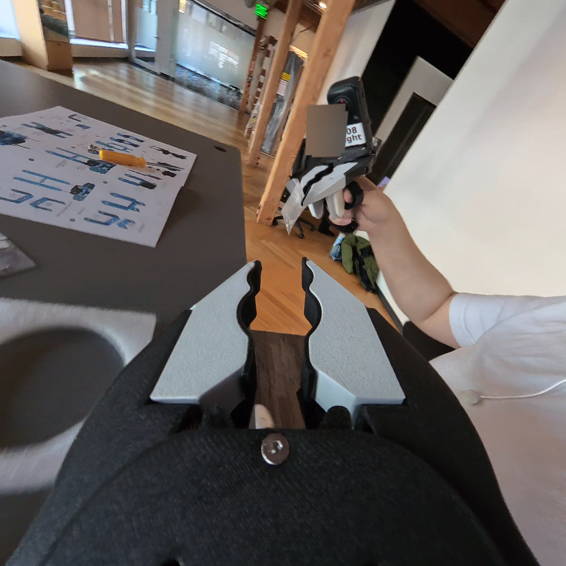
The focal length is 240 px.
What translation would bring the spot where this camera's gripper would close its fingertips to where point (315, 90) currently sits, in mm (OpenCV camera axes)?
(304, -1782, 2058)

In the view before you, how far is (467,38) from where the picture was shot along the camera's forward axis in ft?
12.256

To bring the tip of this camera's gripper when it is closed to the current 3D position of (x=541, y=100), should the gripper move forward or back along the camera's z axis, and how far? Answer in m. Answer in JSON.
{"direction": "forward", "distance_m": 1.556}

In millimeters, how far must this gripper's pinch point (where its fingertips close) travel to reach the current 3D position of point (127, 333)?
151

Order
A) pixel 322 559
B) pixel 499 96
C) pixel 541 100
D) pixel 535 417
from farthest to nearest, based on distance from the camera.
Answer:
1. pixel 499 96
2. pixel 541 100
3. pixel 535 417
4. pixel 322 559

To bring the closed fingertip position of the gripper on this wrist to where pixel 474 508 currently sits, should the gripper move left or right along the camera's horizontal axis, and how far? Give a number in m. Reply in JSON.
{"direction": "right", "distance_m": 0.037}

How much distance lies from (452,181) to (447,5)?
11.193 ft

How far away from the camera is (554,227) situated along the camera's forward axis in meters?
1.528

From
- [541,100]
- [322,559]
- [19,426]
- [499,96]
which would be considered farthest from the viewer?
[499,96]

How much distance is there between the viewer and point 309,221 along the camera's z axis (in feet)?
11.994

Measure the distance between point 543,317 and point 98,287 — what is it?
47.3 cm

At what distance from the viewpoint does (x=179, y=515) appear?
4.2 cm

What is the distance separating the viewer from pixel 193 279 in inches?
11.51

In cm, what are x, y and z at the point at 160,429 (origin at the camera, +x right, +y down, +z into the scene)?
(-2.9, 3.5, 5.7)

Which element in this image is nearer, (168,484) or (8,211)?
(168,484)

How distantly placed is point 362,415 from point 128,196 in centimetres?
41.7

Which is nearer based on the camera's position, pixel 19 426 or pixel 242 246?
pixel 19 426

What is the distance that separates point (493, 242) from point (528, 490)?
87.99 inches

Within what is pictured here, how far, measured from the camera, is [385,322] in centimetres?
8.8

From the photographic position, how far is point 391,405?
6.2 centimetres

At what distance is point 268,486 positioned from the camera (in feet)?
0.147

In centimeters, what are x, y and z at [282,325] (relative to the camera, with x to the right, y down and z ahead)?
(-0.4, 34.0, 189.4)

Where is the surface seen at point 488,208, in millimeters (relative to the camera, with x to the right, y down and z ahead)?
(1649, -598, 1901)

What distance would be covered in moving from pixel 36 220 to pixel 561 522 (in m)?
0.532

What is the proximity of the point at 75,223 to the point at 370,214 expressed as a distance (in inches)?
15.16

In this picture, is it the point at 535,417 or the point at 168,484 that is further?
the point at 535,417

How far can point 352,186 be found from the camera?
1.015 feet
